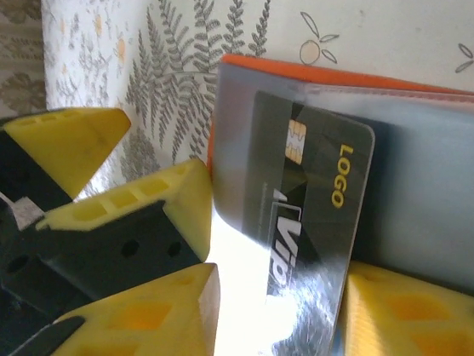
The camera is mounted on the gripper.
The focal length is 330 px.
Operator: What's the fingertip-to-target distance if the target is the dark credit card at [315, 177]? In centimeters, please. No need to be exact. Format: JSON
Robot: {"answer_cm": 3}
